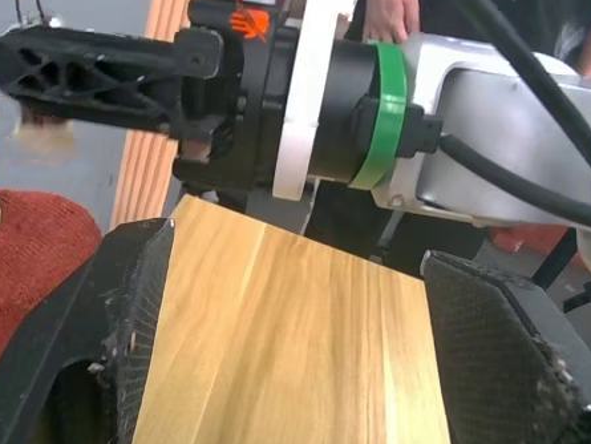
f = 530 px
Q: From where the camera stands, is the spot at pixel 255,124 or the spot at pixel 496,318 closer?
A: The spot at pixel 496,318.
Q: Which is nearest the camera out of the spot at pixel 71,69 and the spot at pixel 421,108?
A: The spot at pixel 71,69.
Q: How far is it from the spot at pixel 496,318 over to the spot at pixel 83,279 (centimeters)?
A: ~5.9 centimetres.
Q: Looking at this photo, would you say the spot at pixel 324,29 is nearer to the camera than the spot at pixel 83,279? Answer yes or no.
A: No.
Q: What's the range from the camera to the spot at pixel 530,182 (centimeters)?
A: ~14.9 centimetres.
